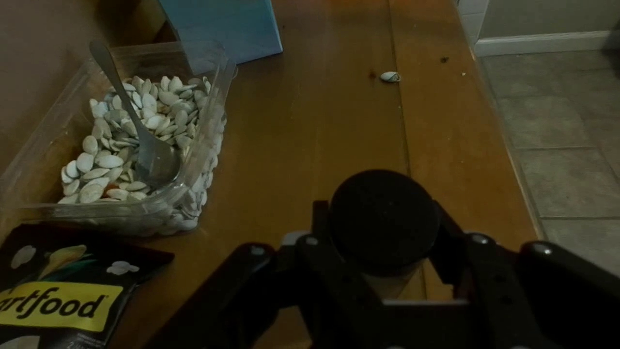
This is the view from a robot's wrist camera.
A straight line from the black snack bag at (x=58, y=291) to the round black lid at (x=384, y=217) would be 0.205m long.
The real-world width of the round black lid is close to 0.043m.
